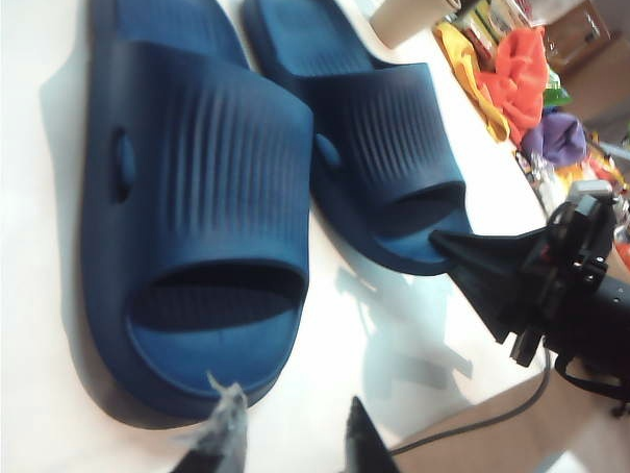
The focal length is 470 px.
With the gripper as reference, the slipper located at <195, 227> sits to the left.
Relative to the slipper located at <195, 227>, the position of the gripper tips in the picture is lower.
